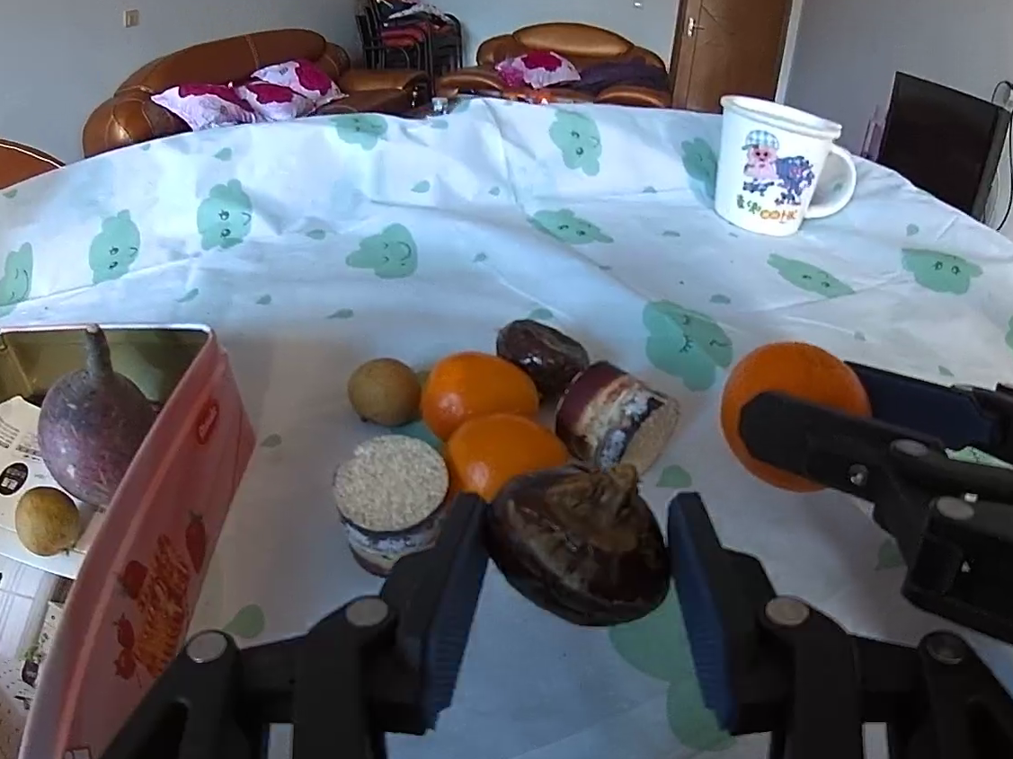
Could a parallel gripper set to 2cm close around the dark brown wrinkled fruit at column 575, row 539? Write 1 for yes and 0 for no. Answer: 0
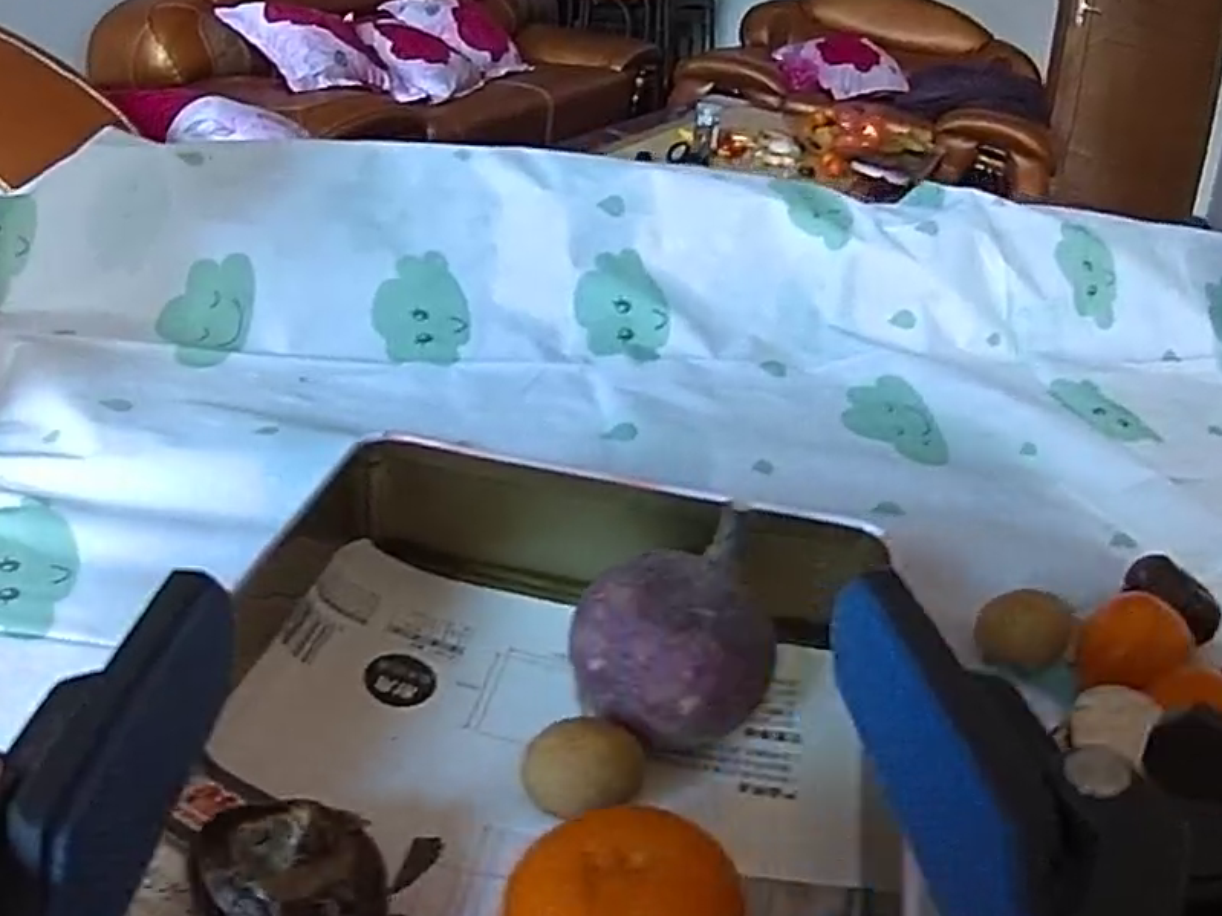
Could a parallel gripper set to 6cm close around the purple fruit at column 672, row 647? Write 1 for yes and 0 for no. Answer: 1
